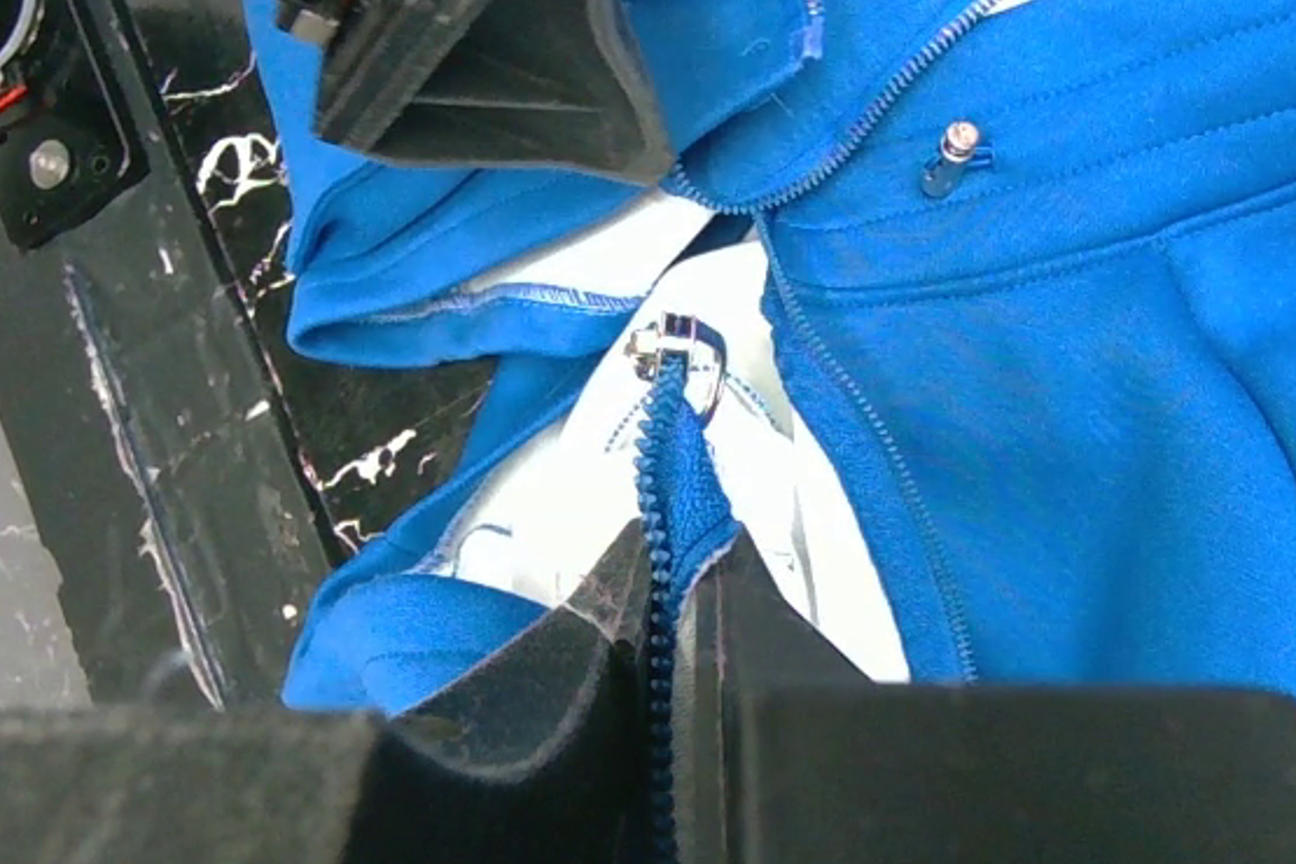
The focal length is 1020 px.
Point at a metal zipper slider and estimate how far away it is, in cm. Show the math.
Position in the image: (963, 155)
Opposite edges: (920, 180), (980, 135)
Size in pixels = √((980 - 920)² + (180 - 135)²) = 75 px
Real size ≈ 2.0 cm
Distance = focal length · real size / size in pixels = 1020 · 2.0 / 75 = 27.2 cm
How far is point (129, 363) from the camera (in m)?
0.40
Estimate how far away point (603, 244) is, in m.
0.30
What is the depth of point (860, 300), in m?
0.28
